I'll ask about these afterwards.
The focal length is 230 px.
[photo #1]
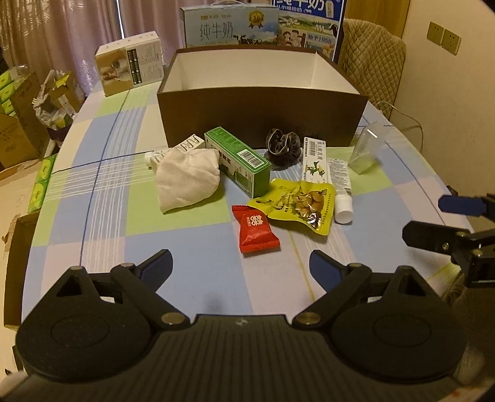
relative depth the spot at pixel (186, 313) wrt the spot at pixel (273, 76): -0.297 metres
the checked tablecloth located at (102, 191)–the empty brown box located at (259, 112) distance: 0.286 metres
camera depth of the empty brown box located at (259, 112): 0.339 metres
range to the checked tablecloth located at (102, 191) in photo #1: 0.333 metres
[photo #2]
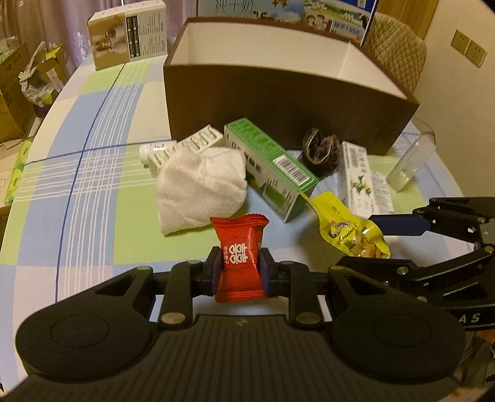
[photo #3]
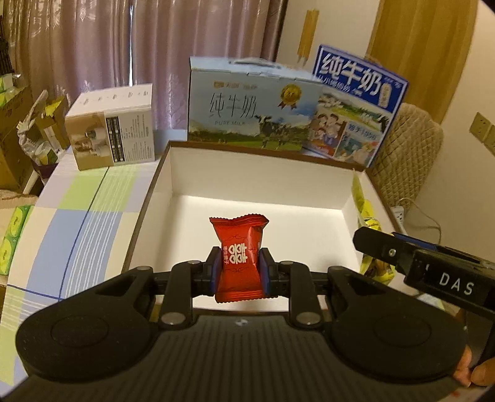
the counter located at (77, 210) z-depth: 0.349 metres
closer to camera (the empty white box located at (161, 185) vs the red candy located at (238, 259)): the red candy
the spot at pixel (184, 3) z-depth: 0.886 metres
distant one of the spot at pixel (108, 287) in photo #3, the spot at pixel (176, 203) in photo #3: the spot at pixel (176, 203) in photo #3
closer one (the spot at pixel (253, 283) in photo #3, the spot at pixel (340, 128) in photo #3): the spot at pixel (253, 283) in photo #3
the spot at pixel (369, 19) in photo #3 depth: 0.420 metres
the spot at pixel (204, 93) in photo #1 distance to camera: 0.304 metres
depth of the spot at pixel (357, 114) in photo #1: 0.355 metres
